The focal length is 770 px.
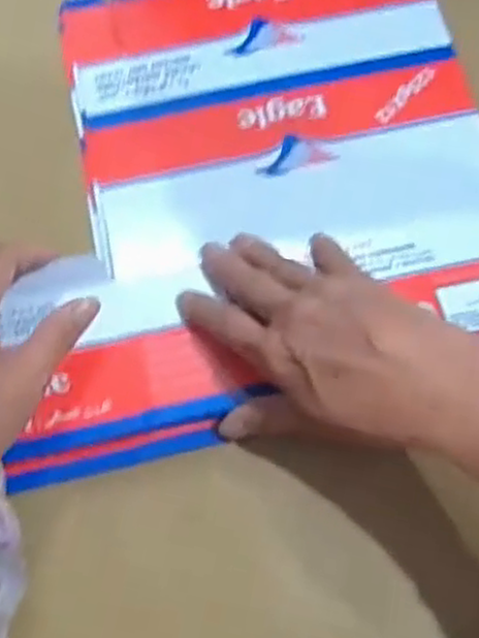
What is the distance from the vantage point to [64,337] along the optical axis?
0.382 meters

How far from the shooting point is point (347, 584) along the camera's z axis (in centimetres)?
39.7

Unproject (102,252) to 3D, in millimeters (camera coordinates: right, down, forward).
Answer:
(-79, -38, 441)

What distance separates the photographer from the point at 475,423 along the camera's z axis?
0.310 meters

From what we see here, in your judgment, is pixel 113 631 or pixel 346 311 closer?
pixel 346 311

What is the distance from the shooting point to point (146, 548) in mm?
406

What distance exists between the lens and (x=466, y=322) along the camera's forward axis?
1.353ft

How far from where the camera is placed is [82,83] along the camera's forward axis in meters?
0.482

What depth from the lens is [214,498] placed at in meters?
0.411

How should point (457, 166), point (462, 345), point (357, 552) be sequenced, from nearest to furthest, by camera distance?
point (462, 345) < point (357, 552) < point (457, 166)

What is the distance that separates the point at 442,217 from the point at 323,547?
7.77 inches

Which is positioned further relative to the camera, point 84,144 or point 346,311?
point 84,144

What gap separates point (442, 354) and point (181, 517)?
0.171 m

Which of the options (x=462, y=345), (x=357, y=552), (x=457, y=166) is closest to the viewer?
(x=462, y=345)

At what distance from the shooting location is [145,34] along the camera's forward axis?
1.617 feet

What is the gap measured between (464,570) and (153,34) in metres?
0.368

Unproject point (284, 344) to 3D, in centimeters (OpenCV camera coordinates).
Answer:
(2.1, 1.2, 35.5)

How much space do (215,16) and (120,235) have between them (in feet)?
0.544

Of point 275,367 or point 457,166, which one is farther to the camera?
point 457,166

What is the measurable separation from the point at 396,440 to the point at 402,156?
8.02 inches

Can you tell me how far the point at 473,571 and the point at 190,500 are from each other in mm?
148

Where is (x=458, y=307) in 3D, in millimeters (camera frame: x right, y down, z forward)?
(119, -6, 415)

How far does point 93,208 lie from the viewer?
0.455m
